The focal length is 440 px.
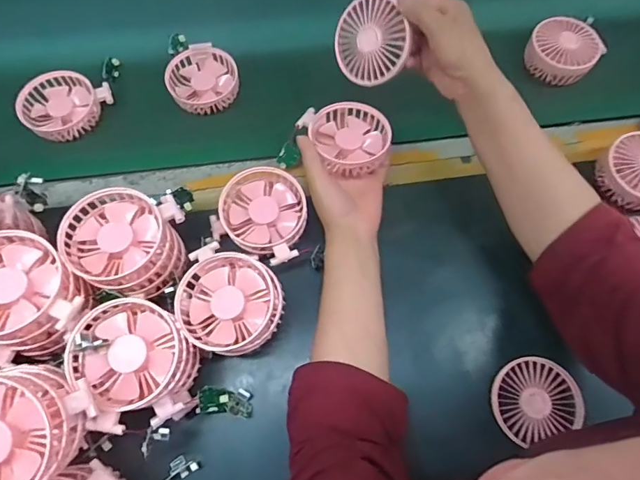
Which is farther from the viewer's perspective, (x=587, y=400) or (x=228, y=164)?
(x=228, y=164)

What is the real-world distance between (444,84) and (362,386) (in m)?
0.31

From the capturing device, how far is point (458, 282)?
492mm

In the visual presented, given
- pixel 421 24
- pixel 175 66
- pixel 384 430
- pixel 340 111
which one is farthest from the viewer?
pixel 175 66

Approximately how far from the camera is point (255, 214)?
1.538ft

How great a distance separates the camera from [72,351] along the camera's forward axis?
372 mm

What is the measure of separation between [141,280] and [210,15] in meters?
0.63

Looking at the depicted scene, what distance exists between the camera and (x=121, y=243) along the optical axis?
0.41 m

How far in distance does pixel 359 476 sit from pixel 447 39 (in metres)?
0.39

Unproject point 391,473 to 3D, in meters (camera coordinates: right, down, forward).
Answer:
(0.059, 0.193, 0.357)

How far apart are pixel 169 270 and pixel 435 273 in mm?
290

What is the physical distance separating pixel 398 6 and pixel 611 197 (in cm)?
33.3

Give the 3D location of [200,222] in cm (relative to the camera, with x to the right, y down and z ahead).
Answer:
(-14.0, -2.0, 51.9)

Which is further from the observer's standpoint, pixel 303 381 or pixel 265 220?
pixel 265 220

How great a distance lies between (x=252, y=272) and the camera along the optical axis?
0.43m

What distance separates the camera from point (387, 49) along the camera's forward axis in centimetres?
45.5

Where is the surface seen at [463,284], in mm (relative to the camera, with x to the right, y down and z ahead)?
(162, 50, 491)

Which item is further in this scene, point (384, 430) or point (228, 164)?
point (228, 164)

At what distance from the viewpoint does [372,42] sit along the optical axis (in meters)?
0.46

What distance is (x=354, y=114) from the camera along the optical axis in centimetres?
51.4

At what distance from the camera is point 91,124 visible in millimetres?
562

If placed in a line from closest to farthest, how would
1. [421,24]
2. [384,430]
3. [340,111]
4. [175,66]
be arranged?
[384,430], [421,24], [340,111], [175,66]

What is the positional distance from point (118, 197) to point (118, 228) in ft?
0.11
